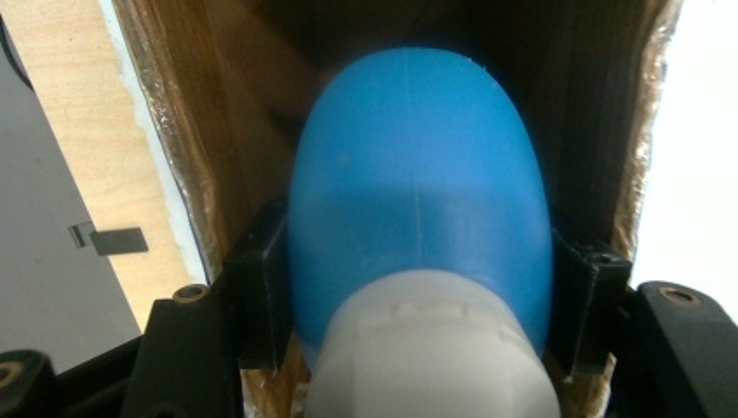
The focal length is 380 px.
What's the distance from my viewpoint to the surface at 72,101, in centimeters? 26.1 cm
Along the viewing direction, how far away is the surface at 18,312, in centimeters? 110.2 cm
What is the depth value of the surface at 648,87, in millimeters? 70 mm
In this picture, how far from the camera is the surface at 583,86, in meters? 0.091 m
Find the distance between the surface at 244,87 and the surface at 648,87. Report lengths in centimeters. 10.0 cm
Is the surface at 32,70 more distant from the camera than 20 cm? Yes
